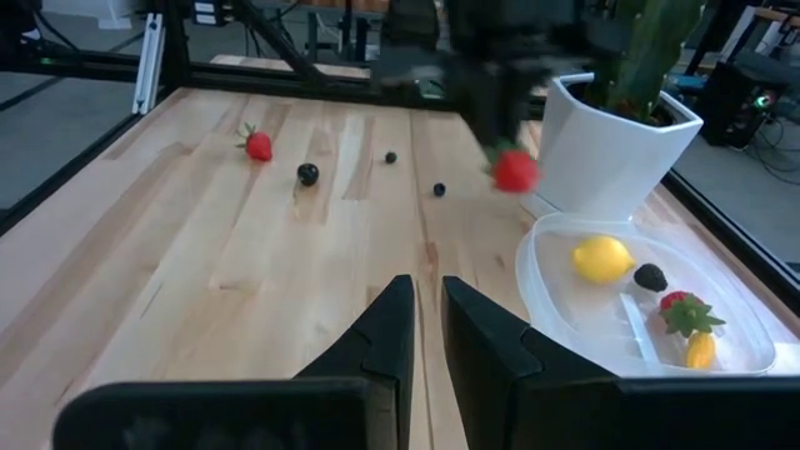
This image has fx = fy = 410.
### With the gripper camera view in mind, would the small yellow toy lemon be wider than 3 centimeters? Return a boolean.
true

### Would a person carrying the dark berry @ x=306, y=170 over to the small yellow toy lemon have to move it toward the right or the left side of the photo?
right

### From what you can see on screen, is the dark berry up or down from the small yellow toy lemon?
up

